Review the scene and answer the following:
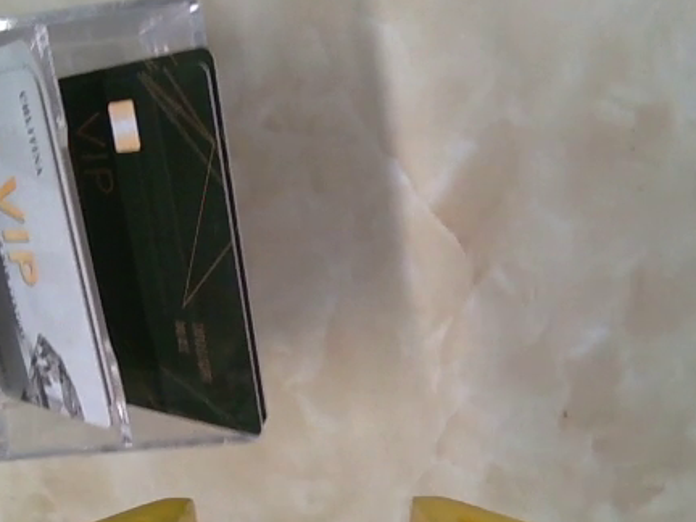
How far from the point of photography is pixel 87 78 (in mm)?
144

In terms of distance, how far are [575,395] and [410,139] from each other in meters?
0.117

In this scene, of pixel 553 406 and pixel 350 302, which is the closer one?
pixel 350 302

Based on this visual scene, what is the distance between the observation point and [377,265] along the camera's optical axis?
21.6 cm

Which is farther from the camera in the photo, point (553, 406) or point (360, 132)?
point (553, 406)

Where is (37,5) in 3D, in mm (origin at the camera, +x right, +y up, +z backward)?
(-89, 74, -178)

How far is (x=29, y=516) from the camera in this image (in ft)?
0.690

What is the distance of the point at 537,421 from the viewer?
0.243 m

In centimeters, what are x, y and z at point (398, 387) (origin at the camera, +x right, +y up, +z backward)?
(1.8, -4.5, -22.8)

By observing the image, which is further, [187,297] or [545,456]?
[545,456]

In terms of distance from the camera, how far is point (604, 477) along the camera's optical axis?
0.838 ft

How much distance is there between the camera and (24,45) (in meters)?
0.131

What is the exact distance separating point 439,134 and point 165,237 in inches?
4.07

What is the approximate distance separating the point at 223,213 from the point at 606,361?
171mm

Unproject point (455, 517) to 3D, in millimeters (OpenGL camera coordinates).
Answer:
(14, -33, -82)

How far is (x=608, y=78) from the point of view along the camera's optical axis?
21.8cm

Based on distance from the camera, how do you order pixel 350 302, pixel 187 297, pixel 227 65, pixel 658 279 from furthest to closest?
pixel 658 279 → pixel 350 302 → pixel 227 65 → pixel 187 297

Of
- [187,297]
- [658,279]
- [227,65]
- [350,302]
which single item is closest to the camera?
[187,297]

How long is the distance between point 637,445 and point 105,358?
8.22 inches

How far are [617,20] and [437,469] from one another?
0.550 feet

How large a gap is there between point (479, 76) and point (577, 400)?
12.6 cm

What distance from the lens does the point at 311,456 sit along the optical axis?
227 millimetres

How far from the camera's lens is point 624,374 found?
0.807ft
